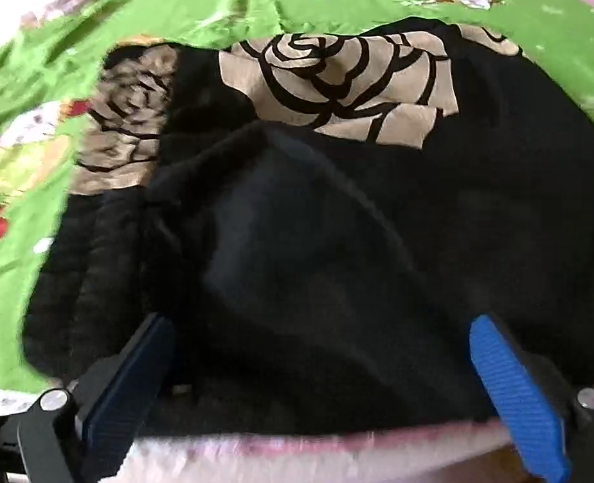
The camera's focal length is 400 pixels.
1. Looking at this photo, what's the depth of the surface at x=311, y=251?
13.0 centimeters
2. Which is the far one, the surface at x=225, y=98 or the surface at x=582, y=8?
the surface at x=582, y=8
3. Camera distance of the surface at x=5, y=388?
13.6 centimeters
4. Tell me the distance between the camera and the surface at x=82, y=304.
10.5 centimeters
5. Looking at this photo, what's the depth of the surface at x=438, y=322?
11.5 centimeters
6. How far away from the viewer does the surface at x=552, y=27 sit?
36.3 centimeters
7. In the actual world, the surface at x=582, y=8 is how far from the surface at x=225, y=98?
65.4 centimeters
